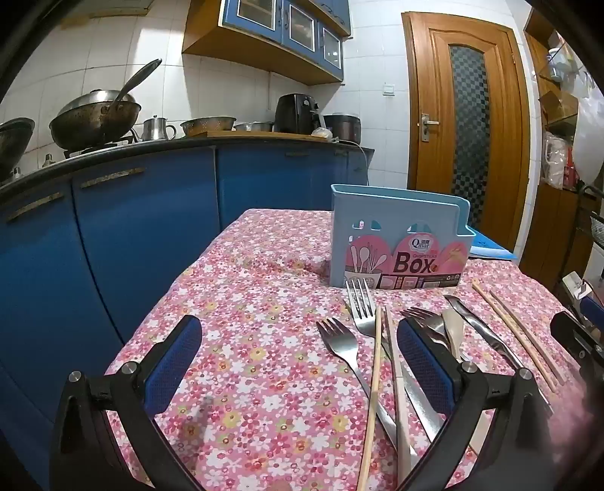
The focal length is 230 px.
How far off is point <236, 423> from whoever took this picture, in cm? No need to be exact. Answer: Point <236, 423> sits about 11 centimetres away.
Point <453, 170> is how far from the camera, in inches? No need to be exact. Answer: Close to 45 inches.
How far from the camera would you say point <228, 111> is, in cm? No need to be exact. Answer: Depth: 105 centimetres.
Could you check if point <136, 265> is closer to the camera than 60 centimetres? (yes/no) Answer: Yes
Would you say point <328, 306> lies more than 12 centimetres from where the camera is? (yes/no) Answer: Yes
